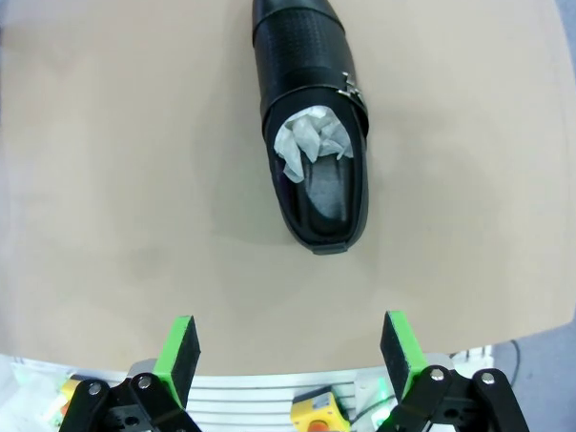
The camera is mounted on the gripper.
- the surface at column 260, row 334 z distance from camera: 0.37 metres
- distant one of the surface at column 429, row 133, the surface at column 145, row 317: the surface at column 145, row 317
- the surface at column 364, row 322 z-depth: 0.36 metres
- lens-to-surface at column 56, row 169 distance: 0.36 metres
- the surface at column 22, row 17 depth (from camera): 0.33 metres
